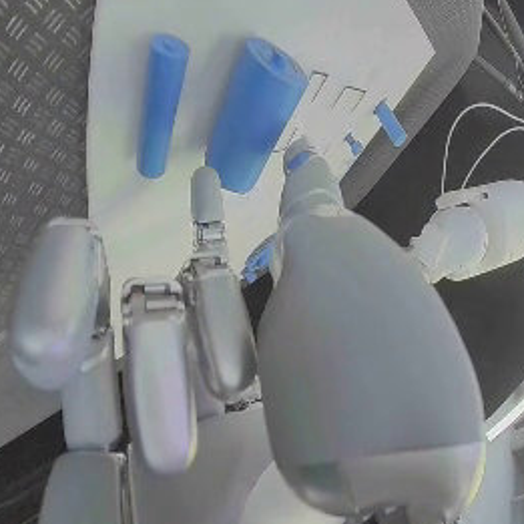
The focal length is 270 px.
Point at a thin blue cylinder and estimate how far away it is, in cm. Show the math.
Position in the image: (163, 101)
Edge pixels: (150, 178), (171, 37)
Span in the image = √((171 - 150)² + (178 - 37)²) = 143 px
Real span ≈ 4.9 cm
Distance = focal length × real span / span in the image = 270 × 4.9 / 143 = 9.3 cm
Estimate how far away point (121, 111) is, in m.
0.094
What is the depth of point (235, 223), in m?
0.262
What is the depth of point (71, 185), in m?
0.104
